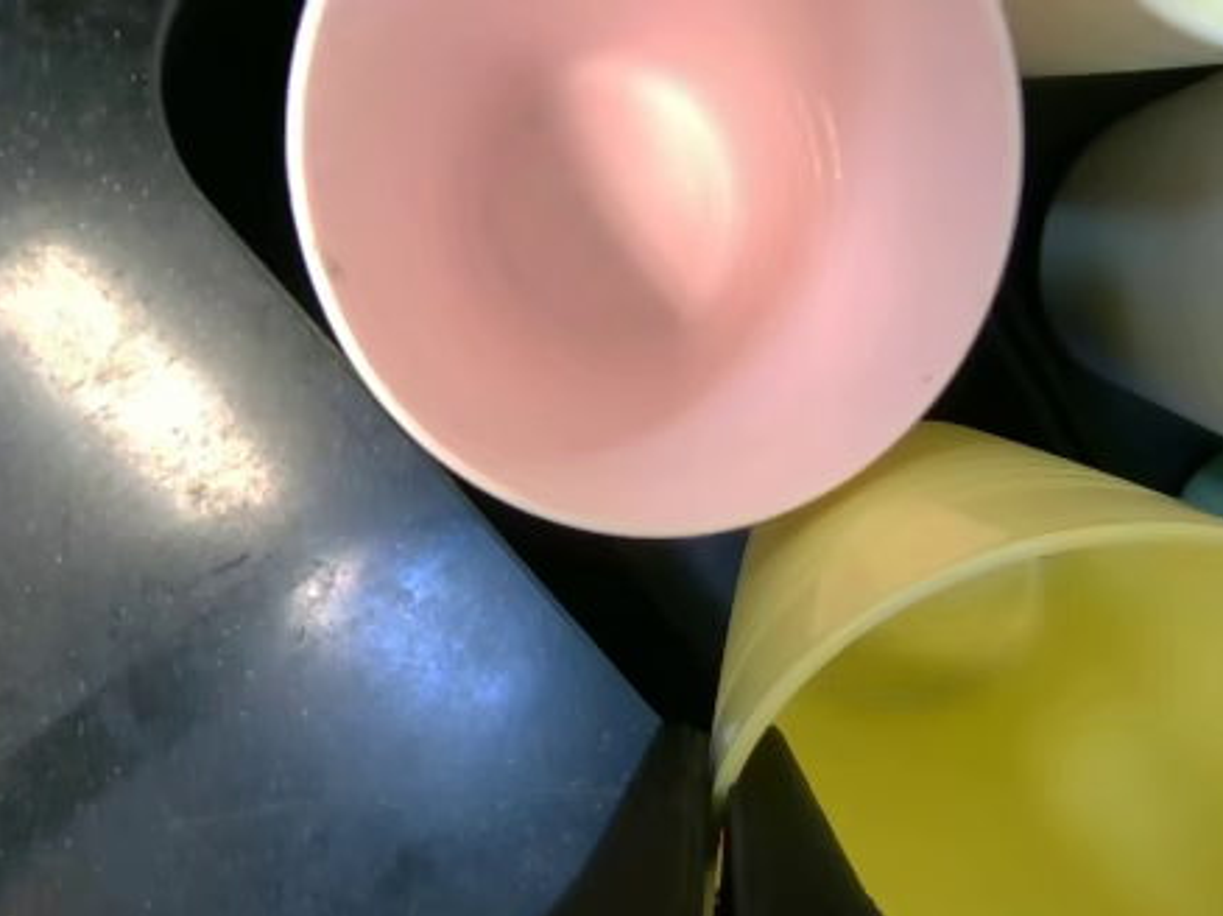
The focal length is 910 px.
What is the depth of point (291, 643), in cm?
18.6
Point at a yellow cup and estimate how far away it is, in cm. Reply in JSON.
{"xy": [1154, 749], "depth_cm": 12.7}
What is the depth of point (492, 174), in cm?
14.8
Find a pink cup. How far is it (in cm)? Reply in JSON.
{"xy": [660, 199], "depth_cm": 15.7}
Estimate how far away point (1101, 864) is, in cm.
12.6
